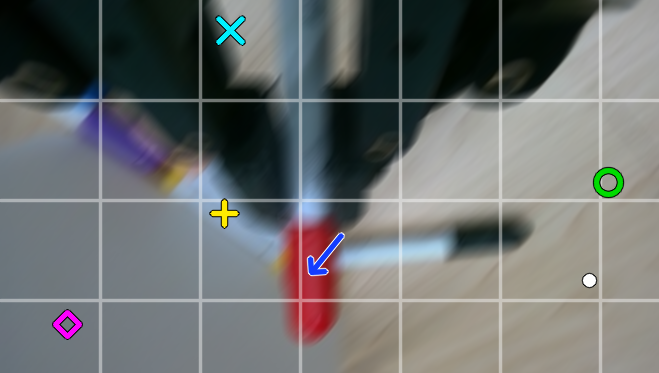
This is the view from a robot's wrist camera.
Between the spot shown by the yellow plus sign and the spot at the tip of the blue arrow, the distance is 12 cm.
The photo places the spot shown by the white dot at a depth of 23 cm.
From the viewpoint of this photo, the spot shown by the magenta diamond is 13 cm away.
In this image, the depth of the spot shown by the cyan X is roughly 18 cm.
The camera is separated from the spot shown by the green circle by 19 cm.
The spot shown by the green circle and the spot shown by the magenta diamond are 28 cm apart.
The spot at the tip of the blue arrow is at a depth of 12 cm.
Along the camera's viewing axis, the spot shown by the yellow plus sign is 22 cm out.
